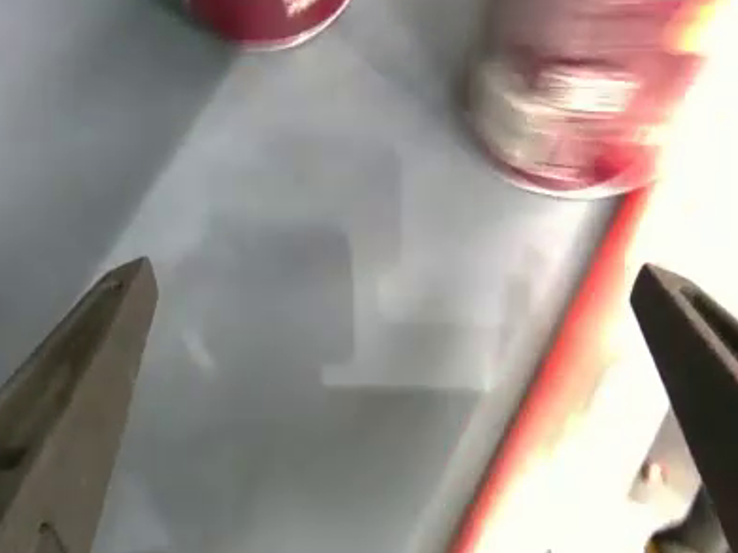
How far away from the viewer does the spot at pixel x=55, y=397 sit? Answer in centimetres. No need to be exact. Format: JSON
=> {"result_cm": 8}
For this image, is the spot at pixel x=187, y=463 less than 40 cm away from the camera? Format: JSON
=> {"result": true}
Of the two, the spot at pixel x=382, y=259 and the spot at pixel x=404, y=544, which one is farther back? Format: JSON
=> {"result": "spot at pixel x=382, y=259"}
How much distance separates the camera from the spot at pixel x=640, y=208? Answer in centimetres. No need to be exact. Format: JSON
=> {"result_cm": 21}
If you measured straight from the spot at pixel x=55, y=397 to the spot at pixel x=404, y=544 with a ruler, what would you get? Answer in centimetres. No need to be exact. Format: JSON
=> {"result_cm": 12}
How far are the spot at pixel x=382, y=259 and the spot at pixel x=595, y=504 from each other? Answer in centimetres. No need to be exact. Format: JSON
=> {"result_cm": 10}
